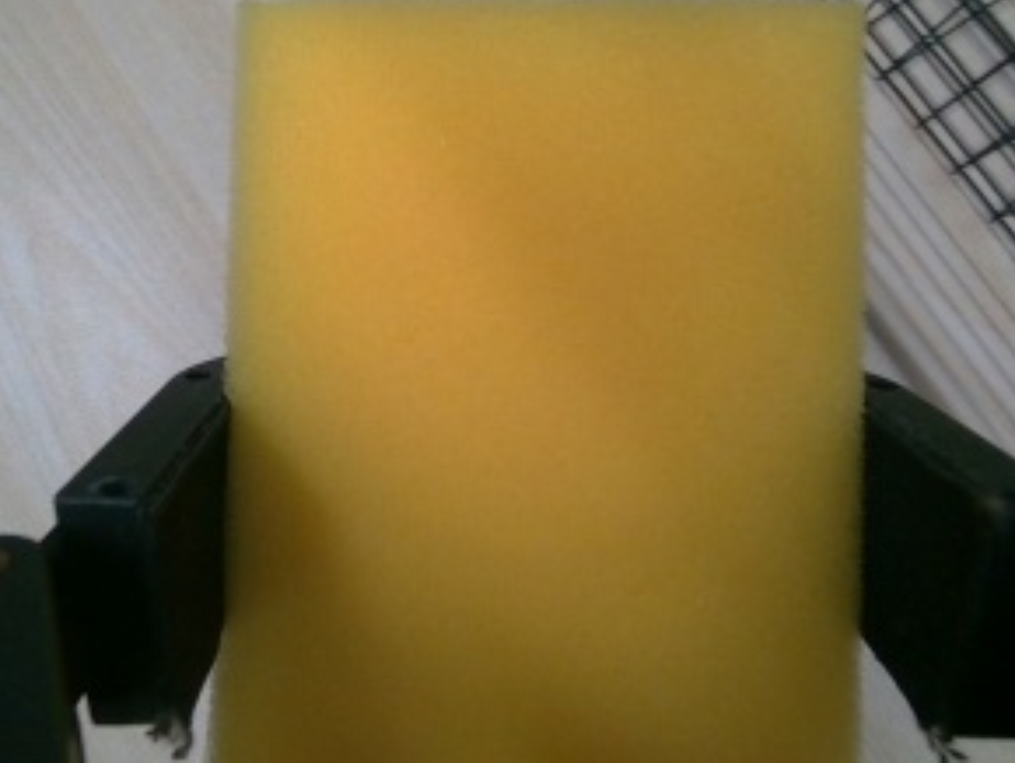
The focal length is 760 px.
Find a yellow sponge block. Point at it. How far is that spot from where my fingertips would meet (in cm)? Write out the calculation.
Where the fingertips would meet: pixel (510, 386), depth ≈ 11.2 cm
Yellow sponge block: pixel (547, 264), depth ≈ 7.4 cm
Ahead = object depth − fingertip depth = 7.4 − 11.2 = -3.8 cm
Right of the fingertips ≈ 0.1 cm
Down from the fingertips ≈ -1.4 cm
Straight-line distance = √(ahead² + right² + down²) = √((-3.8)² + 0.1² + (-1.4)²) = 4.1 cm
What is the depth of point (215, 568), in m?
0.079
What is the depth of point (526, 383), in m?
0.075
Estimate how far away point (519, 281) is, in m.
0.074
